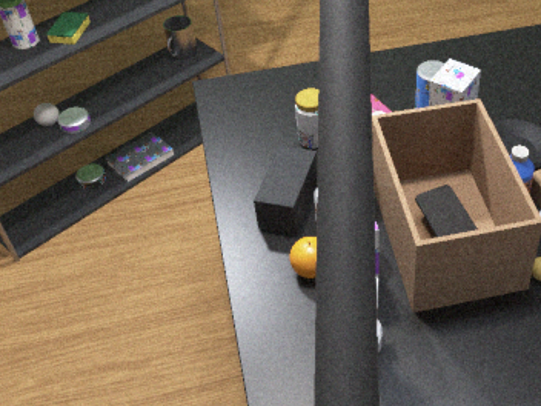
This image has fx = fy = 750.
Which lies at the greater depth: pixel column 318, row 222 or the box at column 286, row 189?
the box at column 286, row 189
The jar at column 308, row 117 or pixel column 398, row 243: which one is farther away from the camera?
the jar at column 308, row 117
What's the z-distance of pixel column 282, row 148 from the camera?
approximately 4.6 feet
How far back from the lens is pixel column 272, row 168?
approximately 4.5 feet
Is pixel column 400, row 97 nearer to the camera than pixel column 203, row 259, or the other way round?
pixel column 400, row 97
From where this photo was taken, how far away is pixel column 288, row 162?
approximately 4.5 feet
